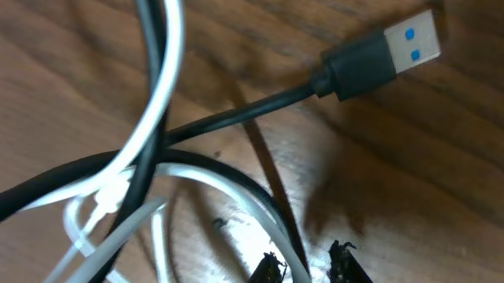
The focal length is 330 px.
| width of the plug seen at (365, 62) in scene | 1.5 centimetres |
